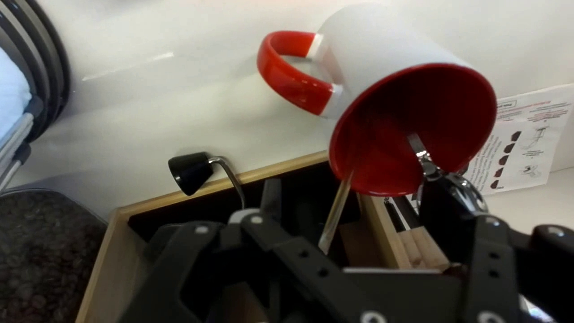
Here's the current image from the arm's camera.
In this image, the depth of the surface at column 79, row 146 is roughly 11.3 inches.
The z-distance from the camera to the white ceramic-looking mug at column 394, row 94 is 8.5 inches.
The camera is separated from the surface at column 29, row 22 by 7.9 inches.
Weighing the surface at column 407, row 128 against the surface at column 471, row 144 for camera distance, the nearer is the surface at column 471, row 144.
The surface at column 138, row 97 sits 10.3 inches from the camera.
